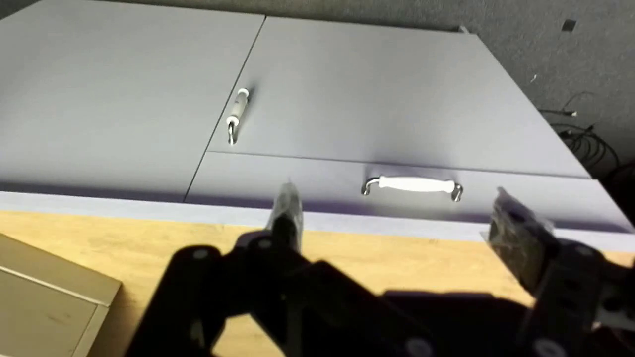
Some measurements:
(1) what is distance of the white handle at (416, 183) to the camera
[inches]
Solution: Close to 18.7in.
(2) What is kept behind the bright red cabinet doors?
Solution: The cabinet doors are grey, not red.
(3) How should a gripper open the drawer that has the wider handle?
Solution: Grasp the middle of its handle and pull straight out, away from the drawer front.
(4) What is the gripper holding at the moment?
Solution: It isn't holding anything; its jaws are open and empty.
